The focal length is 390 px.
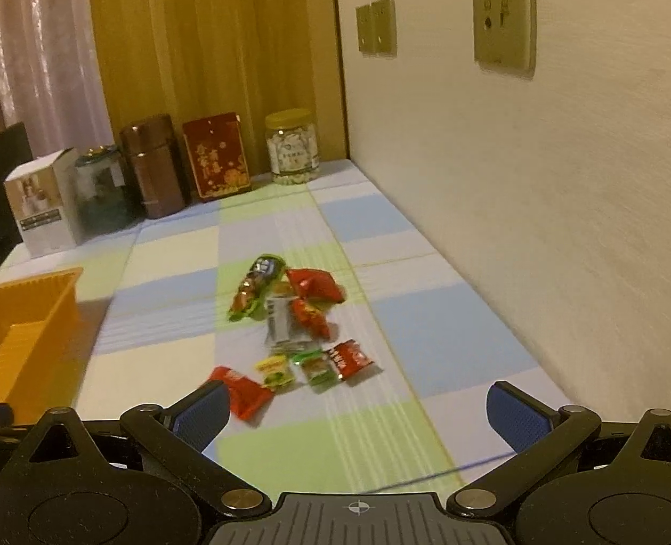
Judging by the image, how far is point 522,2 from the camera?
0.231 meters

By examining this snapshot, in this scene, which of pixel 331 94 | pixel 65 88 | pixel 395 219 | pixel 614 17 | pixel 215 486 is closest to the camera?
pixel 215 486

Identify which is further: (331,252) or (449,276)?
(331,252)

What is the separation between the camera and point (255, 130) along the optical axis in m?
0.799

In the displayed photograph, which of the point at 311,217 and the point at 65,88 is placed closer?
the point at 311,217

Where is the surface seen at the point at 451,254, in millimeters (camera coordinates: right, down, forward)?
(146, -23, 488)

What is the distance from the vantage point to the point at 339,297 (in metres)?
0.445

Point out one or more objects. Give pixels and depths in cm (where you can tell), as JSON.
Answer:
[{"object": "red packet", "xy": [244, 391], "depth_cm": 32.9}, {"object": "long green-ended packet", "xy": [255, 286], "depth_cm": 46.0}, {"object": "wall", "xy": [572, 186], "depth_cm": 25.2}, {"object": "empty orange tray", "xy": [7, 341]}]

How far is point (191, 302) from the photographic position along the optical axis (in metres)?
0.481

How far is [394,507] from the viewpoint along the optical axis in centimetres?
5.4

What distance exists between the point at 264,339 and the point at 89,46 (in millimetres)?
1568

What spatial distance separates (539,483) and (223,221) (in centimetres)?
66.9

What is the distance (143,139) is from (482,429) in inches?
28.14

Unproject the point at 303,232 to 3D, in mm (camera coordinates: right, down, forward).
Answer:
(-49, -62, 605)

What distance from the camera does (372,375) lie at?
0.350m

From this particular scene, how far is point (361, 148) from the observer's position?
30.78 inches

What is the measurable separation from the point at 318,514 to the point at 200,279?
0.506 m

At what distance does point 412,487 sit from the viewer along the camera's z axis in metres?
0.252
